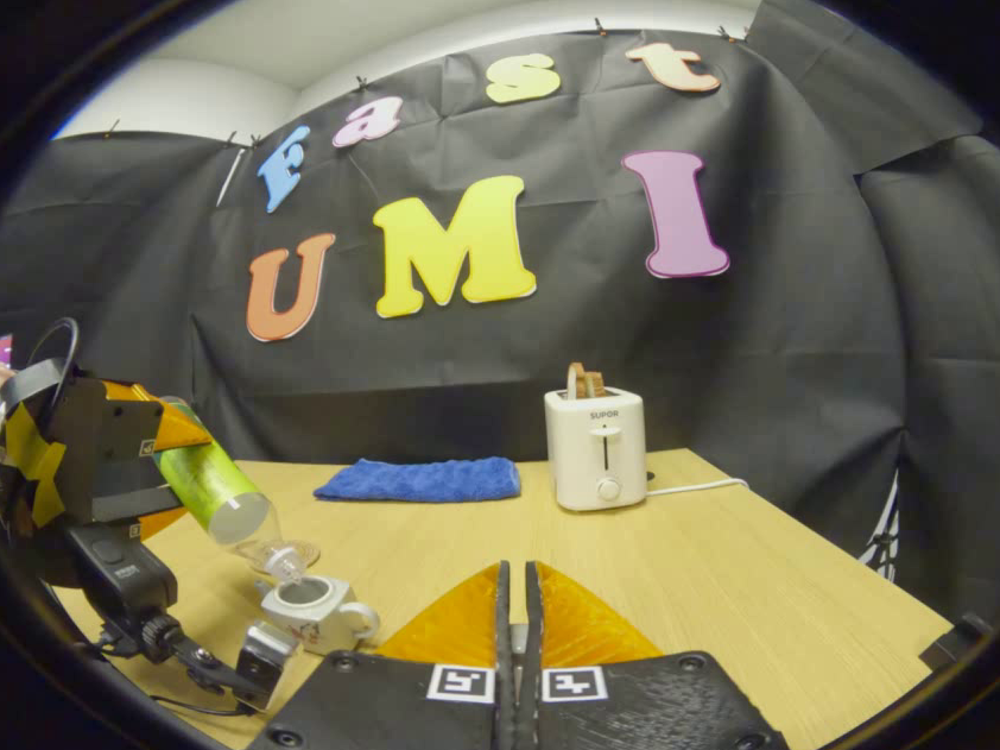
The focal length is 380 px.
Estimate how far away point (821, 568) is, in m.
0.23
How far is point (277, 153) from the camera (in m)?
0.82
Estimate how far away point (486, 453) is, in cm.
73.6
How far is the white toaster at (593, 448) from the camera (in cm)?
49.8
